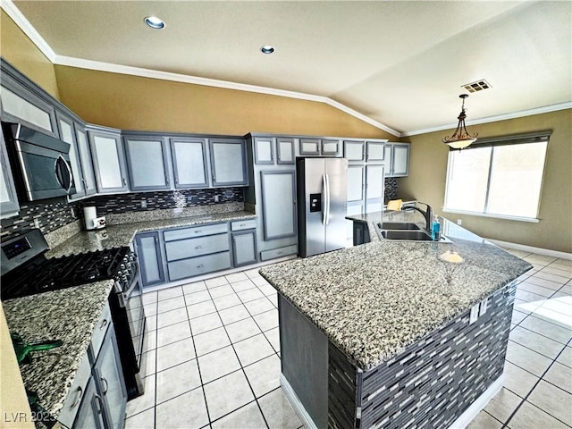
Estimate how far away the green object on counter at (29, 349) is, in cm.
72.0
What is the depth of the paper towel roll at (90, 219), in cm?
279.9
